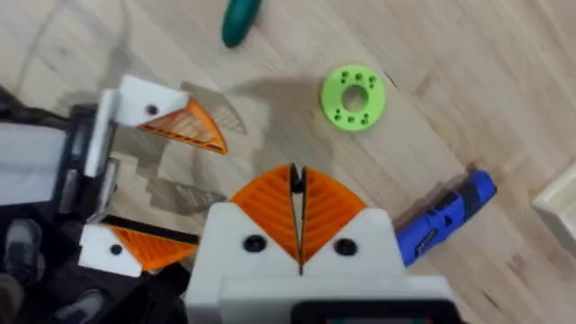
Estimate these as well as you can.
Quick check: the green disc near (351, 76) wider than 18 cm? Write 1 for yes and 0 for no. 0
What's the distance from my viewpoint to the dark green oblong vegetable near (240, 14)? 40.1 cm
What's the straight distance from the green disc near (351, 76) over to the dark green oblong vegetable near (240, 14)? 16.0 cm
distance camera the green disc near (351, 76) 43.7 cm
